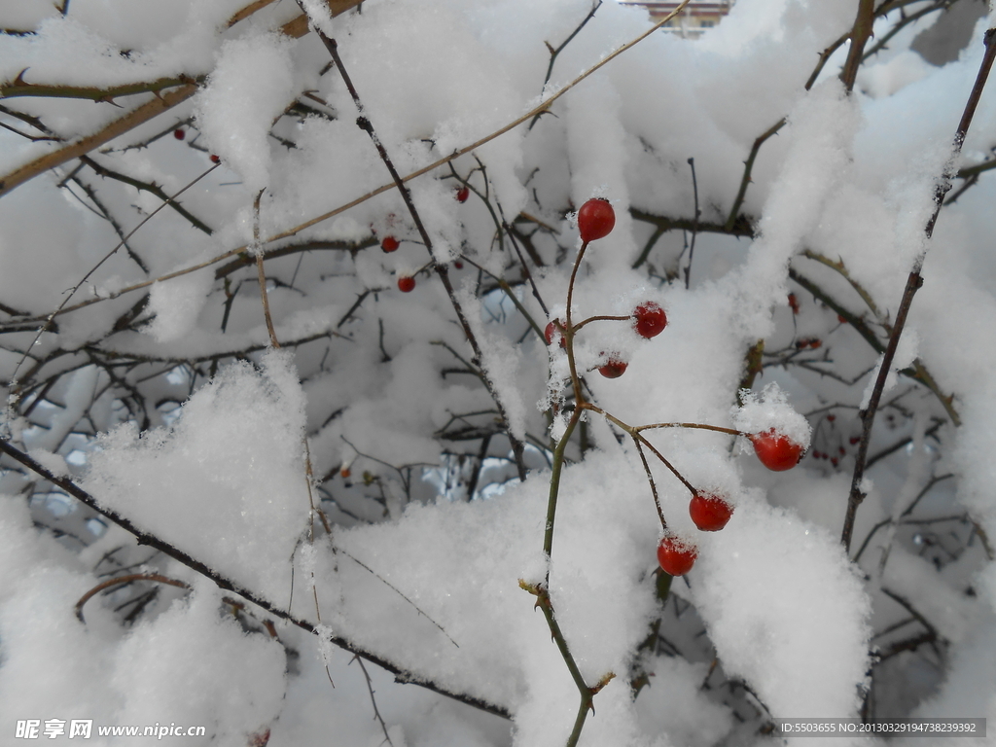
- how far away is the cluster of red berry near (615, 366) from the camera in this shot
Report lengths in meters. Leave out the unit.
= 0.151
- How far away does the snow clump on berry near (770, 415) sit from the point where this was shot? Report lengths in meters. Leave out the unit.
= 0.133
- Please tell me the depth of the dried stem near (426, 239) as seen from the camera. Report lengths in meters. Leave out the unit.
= 0.170
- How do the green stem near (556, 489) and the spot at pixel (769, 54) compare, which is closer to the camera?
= green stem near (556, 489)
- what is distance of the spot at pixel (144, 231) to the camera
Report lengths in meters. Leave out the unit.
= 0.234
